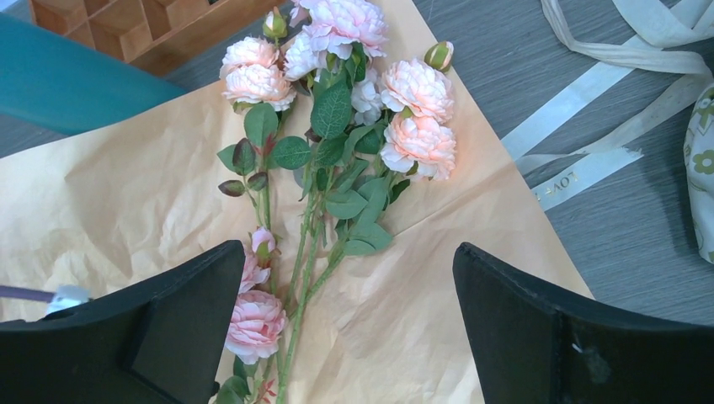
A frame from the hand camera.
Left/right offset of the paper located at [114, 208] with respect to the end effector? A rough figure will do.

25 centimeters left

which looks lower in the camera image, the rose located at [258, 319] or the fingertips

The rose located at [258, 319]

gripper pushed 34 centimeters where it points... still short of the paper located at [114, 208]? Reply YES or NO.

NO

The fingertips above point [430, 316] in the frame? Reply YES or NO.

YES

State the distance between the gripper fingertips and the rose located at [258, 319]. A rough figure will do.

Approx. 23 centimeters

